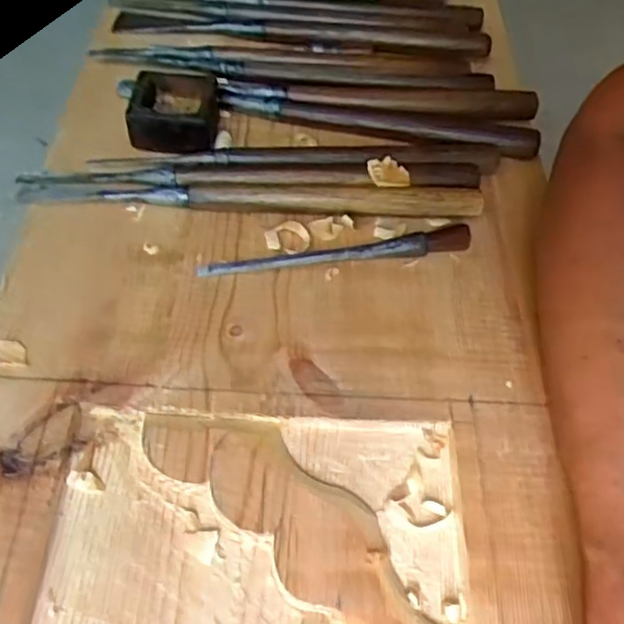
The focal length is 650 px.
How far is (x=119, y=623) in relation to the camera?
249 millimetres

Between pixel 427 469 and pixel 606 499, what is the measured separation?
76 millimetres

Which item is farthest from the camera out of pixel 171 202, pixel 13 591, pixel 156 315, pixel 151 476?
pixel 171 202

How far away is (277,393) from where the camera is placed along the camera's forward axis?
0.303 metres

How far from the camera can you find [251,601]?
0.256m

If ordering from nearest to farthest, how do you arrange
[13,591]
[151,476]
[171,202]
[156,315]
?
[13,591] < [151,476] < [156,315] < [171,202]

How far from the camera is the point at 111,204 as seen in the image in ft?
1.193

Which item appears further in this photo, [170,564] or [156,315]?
[156,315]

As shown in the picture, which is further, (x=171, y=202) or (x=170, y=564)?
(x=171, y=202)

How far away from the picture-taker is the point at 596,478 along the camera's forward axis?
248mm

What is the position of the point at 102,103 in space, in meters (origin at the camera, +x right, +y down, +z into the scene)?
(-0.133, -0.132, 0.416)

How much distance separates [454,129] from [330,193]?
10.0 centimetres

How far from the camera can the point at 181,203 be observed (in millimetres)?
364

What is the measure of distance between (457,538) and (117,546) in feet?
0.458

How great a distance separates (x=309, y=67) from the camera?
1.443 ft

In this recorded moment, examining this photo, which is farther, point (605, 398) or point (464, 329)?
point (464, 329)

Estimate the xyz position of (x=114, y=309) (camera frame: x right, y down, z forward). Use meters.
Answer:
(-0.098, -0.001, 0.325)

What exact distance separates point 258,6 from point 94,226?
0.236m

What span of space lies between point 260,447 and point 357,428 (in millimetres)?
46

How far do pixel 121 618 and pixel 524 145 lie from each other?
330 millimetres

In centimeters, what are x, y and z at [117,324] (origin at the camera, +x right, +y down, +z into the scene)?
(-9.5, 0.6, 31.9)

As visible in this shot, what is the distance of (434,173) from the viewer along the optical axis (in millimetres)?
376

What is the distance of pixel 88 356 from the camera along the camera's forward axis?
30.6cm
